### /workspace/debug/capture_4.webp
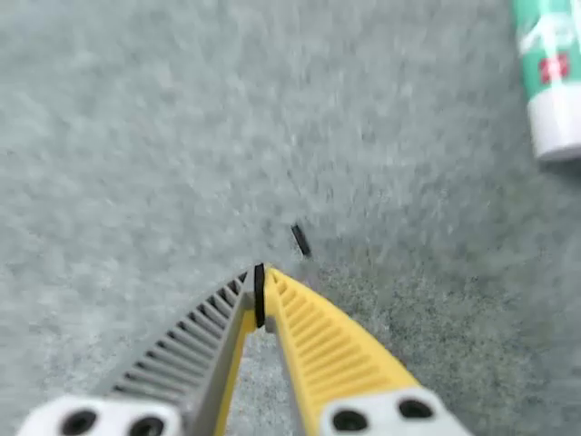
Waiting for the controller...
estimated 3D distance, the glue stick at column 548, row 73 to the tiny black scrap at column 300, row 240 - 0.107 m
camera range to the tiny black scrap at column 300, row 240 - 0.159 m
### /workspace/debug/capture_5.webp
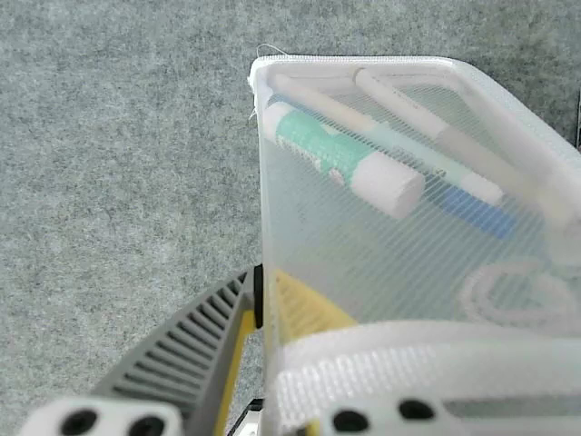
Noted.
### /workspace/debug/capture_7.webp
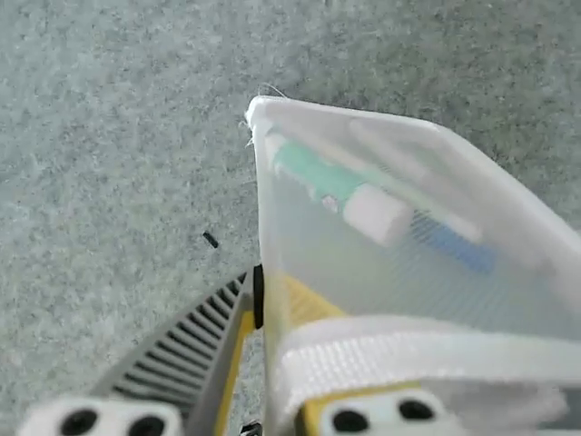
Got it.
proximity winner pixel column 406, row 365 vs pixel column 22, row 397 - Pixel column 406, row 365
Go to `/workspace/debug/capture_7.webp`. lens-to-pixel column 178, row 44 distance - 0.270 m
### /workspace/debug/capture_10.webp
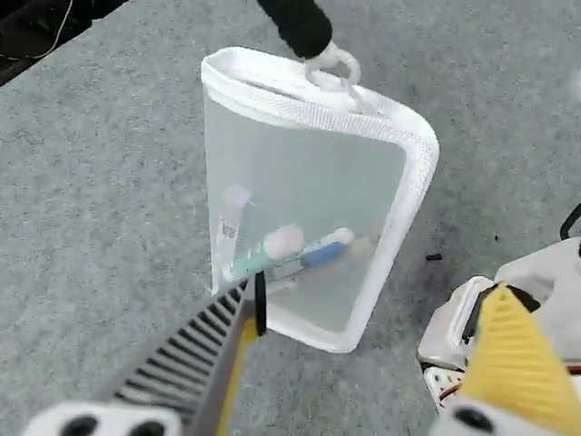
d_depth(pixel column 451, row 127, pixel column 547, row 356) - 0.345 m
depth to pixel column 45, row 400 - 0.321 m
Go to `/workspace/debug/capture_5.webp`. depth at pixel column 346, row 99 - 0.214 m
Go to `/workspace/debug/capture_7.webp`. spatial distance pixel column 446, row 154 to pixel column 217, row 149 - 0.142 m
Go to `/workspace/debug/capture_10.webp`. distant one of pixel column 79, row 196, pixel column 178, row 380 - Pixel column 79, row 196
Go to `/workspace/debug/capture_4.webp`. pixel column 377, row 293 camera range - 0.155 m
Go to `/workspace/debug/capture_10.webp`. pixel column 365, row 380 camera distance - 0.330 m
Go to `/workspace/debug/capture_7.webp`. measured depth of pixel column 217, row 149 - 0.270 m
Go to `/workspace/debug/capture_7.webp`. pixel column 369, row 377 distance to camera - 0.066 m
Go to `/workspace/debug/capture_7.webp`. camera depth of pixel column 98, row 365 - 0.272 m
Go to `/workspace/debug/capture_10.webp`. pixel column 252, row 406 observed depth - 0.321 m
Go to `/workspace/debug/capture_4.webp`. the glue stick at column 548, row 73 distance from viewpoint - 0.146 m
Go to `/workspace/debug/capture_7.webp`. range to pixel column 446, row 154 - 0.195 m
